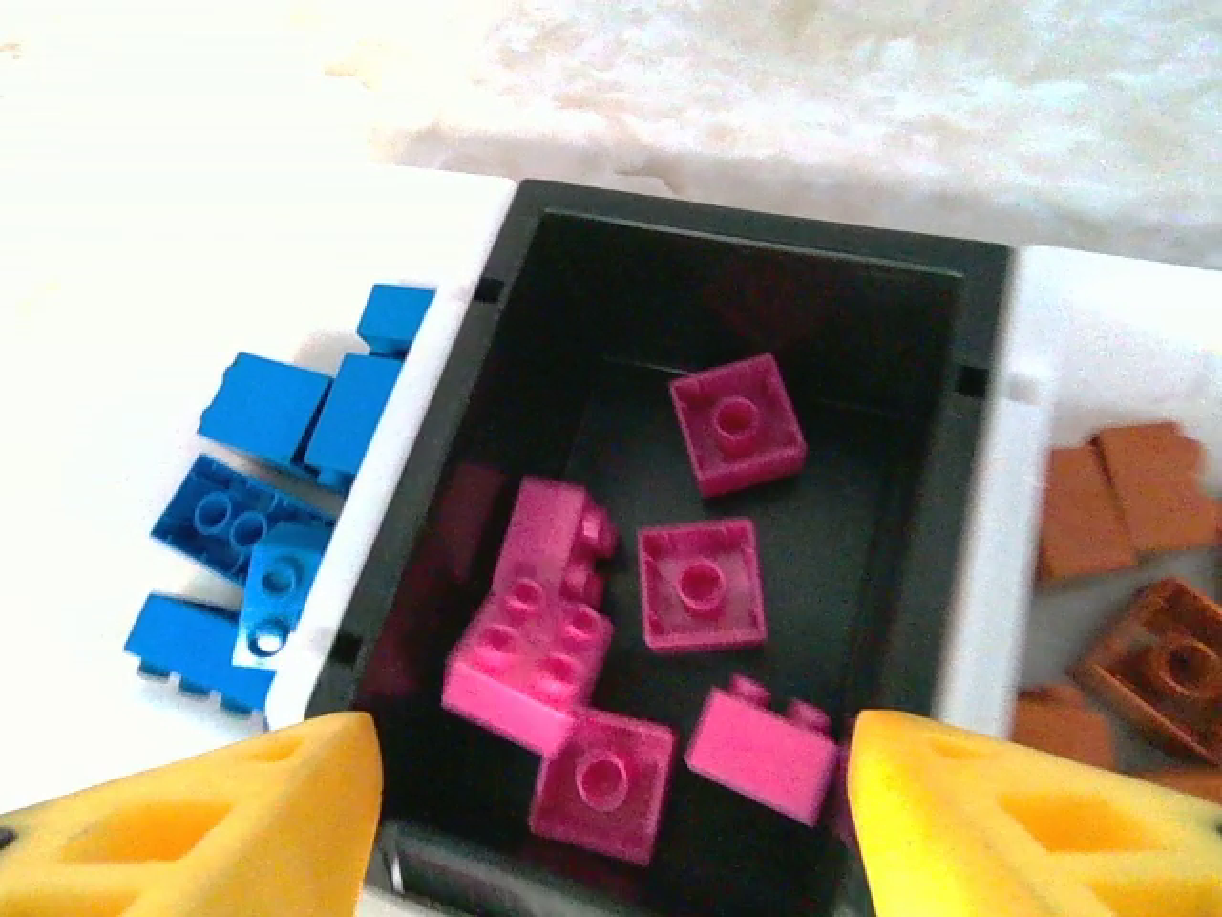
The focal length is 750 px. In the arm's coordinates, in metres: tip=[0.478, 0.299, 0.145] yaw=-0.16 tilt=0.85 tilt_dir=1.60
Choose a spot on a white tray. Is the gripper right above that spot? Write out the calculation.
White tray: at (115, 287)
Where the gripper would land: (698, 758)
Error right in the image ≈ -0.242 m
Error up in the image ≈ 0.190 m
Image right, in the arm's axes = (cos(yaw), sin(yaw)) = (cos(-0.16), sin(-0.16)) = (0.987, -0.159)
Image up, in the arm's axes = (-sin(yaw), cos(yaw)) = (0.159, 0.987)
Move = error right × image right + error up × image up = -0.242 × (0.987, -0.159) + 0.190 × (0.159, 0.987) = (-0.209, 0.226) m
New position = tip + move = (0.478, 0.299) + (-0.209, 0.226) = (0.269, 0.525) m
Length of the move = √((-0.209)² + 0.226²) = 0.308 m
Lined up (within 0.02 m)? 0.308 ≥ 0.02, so no
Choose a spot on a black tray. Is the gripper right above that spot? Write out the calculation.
Black tray: at (755, 239)
Where the gripper would land: (698, 758)
Error right in the image ≈ 0.024 m
Error up in the image ≈ 0.112 m
Image right, in the arm's axes = (cos(yaw), sin(yaw)) = (cos(-0.16), sin(-0.16)) = (0.987, -0.159)
Image up, in the arm's axes = (-sin(yaw), cos(yaw)) = (0.159, 0.987)
Move = error right × image right + error up × image up = 0.024 × (0.987, -0.159) + 0.112 × (0.159, 0.987) = (0.041, 0.107) m
New position = tip + move = (0.478, 0.299) + (0.041, 0.107) = (0.519, 0.406) m
Length of the move = √(0.041² + 0.107²) = 0.115 m
Lined up (within 0.02 m)? 0.115 ≥ 0.02, so no
